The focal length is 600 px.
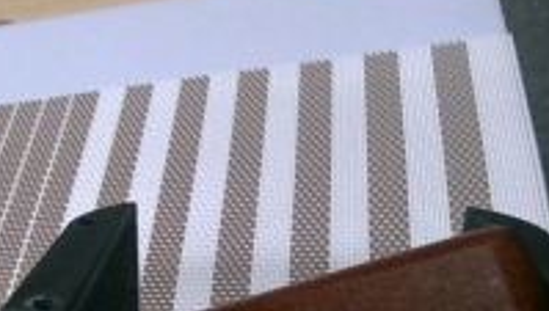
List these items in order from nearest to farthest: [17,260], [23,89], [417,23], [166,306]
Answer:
[166,306] < [17,260] < [417,23] < [23,89]

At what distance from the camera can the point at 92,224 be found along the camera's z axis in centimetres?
9.2

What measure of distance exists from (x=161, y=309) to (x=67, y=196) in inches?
2.34

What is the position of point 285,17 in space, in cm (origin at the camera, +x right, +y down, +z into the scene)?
(0.4, -5.2, 23.5)

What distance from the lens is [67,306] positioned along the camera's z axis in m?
0.070

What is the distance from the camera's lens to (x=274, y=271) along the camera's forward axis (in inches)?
6.66

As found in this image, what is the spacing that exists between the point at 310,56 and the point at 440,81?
47 millimetres

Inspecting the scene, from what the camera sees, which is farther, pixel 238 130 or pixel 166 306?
pixel 238 130

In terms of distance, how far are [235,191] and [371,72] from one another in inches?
2.46

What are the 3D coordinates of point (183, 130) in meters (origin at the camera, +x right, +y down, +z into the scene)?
(-0.032, -0.008, 0.210)

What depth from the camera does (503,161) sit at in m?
0.177

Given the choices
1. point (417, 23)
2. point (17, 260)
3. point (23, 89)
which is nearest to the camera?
point (17, 260)

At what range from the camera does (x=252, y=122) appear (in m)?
0.205

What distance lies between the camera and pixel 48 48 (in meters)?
0.256

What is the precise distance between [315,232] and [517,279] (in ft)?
0.329

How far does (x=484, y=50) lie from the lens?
20.4cm

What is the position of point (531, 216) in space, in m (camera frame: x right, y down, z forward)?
(0.068, 0.017, 0.164)

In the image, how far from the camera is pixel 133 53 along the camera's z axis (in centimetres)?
24.1

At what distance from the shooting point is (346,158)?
18.8 centimetres

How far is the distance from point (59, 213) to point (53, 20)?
10.9 centimetres

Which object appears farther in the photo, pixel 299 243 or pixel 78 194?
pixel 78 194

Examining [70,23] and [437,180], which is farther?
[70,23]

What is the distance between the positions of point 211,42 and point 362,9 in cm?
5.8
